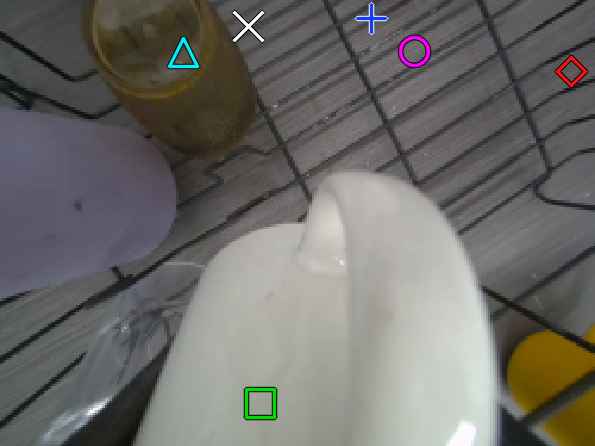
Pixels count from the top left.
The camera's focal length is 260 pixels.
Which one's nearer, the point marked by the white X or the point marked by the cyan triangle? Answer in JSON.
{"answer": "point marked by the cyan triangle"}
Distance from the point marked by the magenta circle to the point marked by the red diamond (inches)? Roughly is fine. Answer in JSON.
{"answer_in": 6}
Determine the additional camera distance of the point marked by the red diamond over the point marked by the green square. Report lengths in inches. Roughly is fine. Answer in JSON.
{"answer_in": 6}
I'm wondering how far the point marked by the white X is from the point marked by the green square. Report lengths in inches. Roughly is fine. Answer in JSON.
{"answer_in": 9}
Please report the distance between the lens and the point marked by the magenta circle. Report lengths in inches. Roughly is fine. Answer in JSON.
{"answer_in": 8}
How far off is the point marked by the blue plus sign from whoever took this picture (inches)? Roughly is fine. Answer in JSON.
{"answer_in": 8}
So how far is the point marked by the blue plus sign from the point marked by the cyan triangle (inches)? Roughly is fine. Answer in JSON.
{"answer_in": 7}
